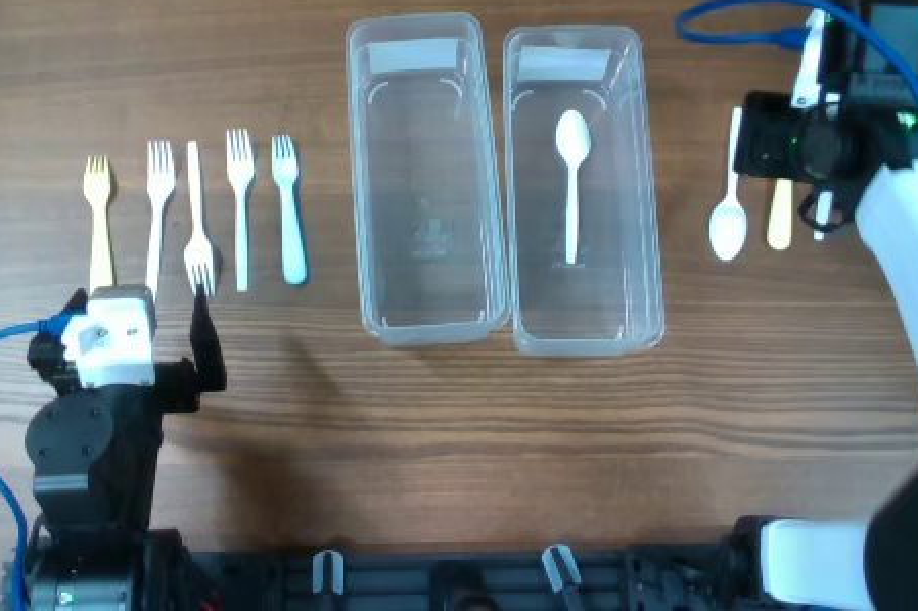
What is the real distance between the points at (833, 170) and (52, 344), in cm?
56.5
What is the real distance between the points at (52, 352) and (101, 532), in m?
0.15
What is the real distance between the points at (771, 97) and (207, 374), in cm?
49.9
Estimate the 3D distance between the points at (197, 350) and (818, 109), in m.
0.51
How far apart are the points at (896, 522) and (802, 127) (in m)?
0.32
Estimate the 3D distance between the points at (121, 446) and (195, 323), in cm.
14.4
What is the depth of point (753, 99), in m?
0.76
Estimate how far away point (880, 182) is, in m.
0.54
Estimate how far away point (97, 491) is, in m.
0.59
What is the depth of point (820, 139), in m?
0.60
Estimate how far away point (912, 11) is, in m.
0.60
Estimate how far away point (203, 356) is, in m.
0.74
